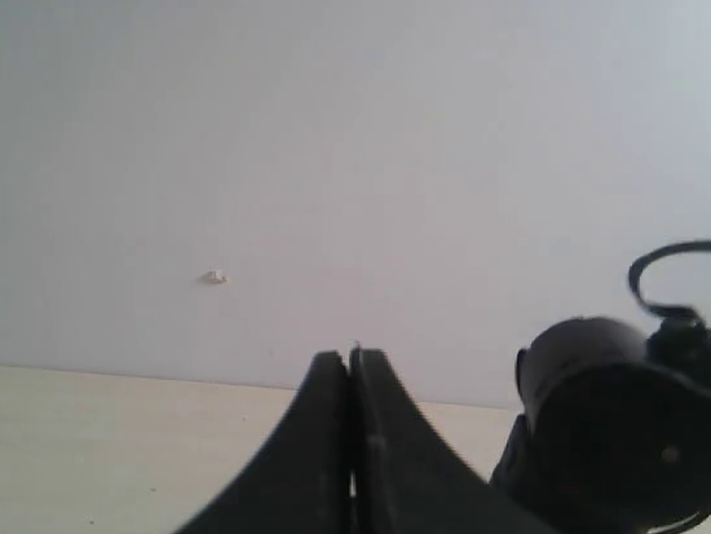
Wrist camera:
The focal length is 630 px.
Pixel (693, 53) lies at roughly 777 millimetres from the camera.
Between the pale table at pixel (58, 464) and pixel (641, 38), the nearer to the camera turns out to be the pale table at pixel (58, 464).
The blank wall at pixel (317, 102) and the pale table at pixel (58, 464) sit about 414 millimetres from each other.
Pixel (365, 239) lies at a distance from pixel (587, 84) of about 320 millimetres.
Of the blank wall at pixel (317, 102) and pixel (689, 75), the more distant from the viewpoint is pixel (689, 75).
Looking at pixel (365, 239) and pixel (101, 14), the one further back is pixel (365, 239).
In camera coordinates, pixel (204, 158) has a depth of 649 millimetres.
